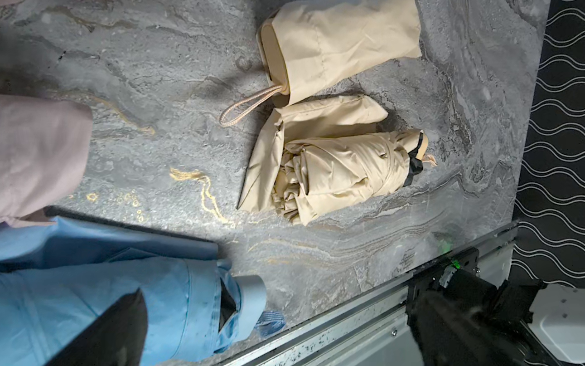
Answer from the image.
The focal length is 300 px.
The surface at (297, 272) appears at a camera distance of 0.325 metres.
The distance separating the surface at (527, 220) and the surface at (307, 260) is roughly 0.607 metres.
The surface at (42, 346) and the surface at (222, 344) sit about 0.105 metres from each other.
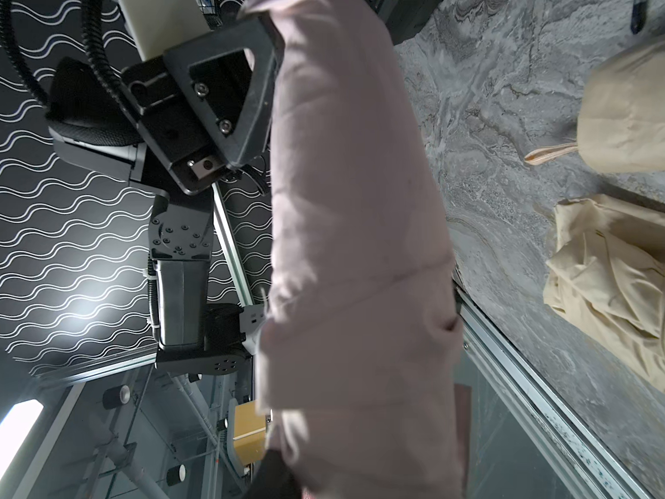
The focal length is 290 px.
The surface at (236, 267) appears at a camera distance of 0.736 metres.
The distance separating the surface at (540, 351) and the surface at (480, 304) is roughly 0.098 metres.
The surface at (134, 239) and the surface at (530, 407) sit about 0.788 metres from each other.
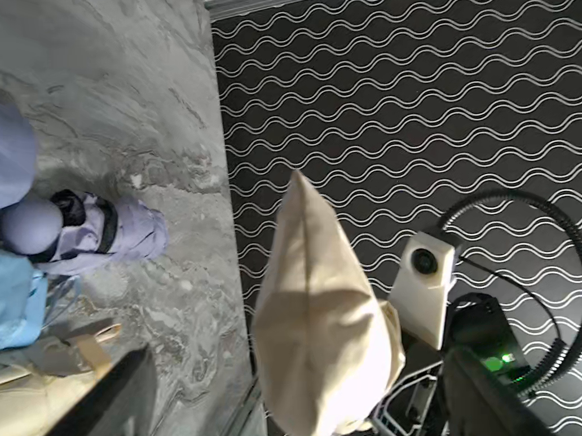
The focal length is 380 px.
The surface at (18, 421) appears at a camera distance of 0.280 metres.
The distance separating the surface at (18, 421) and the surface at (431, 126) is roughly 0.691 metres.
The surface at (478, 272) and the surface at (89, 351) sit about 0.633 metres from each other.
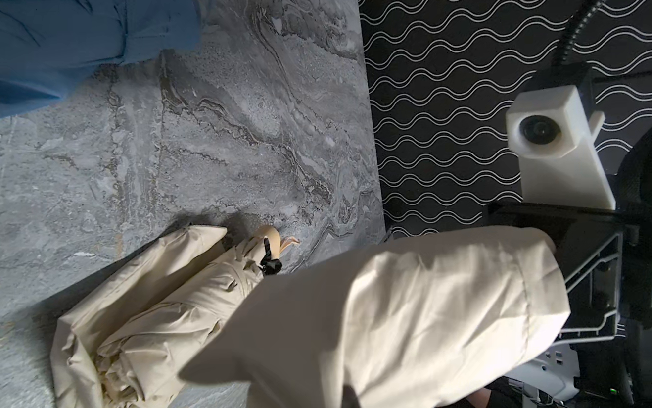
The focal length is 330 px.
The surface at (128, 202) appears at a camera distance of 0.256 metres.
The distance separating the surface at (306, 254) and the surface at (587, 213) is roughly 0.342 metres.
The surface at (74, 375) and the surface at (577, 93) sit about 0.325 metres from each other.
